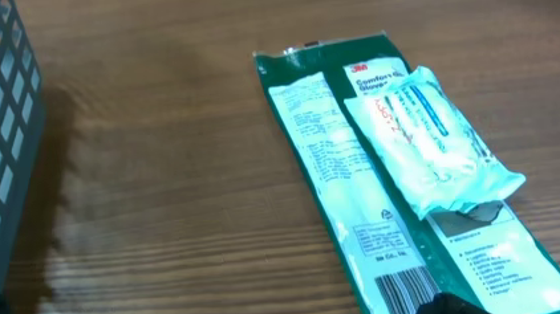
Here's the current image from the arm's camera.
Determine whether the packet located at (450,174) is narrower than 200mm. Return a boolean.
True

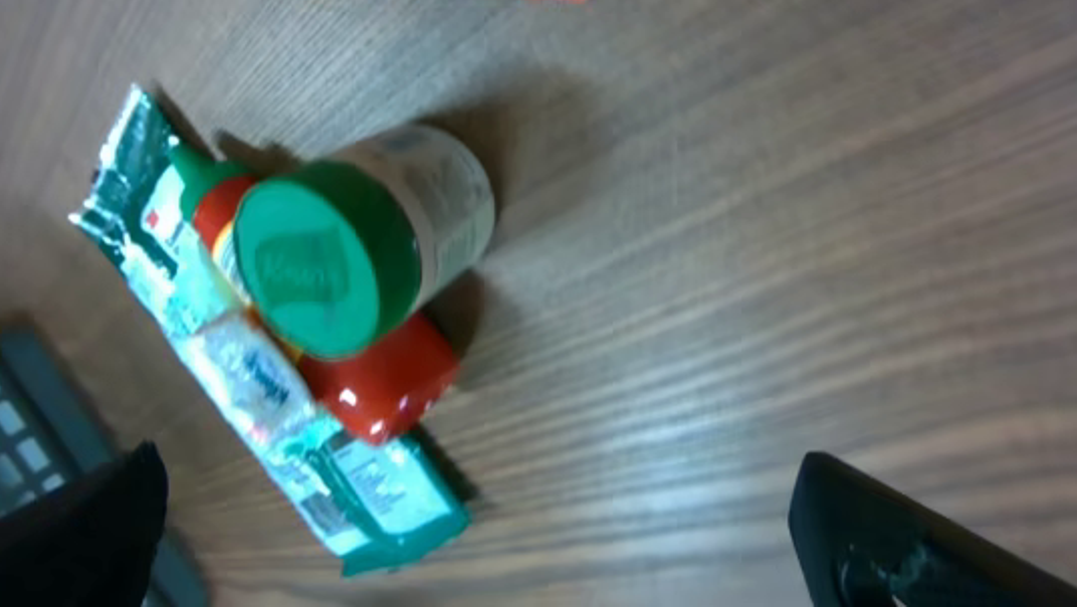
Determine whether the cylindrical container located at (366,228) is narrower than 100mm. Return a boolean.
True

